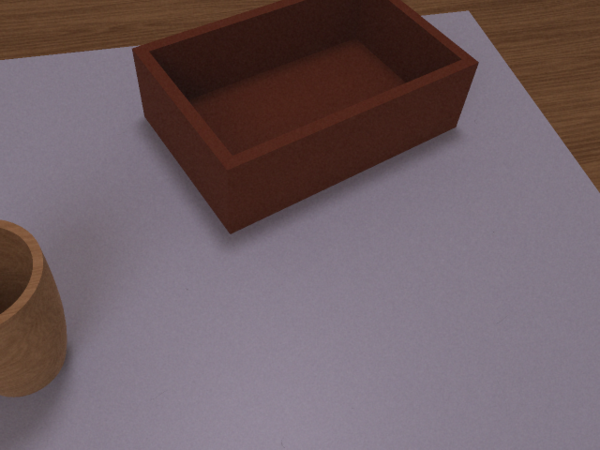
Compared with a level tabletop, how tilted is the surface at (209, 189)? 90 deg
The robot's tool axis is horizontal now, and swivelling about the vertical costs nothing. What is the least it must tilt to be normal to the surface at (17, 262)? 3 deg
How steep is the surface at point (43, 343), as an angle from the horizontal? 86 deg
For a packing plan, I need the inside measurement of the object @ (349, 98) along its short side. 114 mm
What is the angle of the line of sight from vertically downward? 38 deg
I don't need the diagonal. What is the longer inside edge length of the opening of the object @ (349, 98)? 186 mm
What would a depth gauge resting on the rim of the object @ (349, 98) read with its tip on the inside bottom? 54 mm
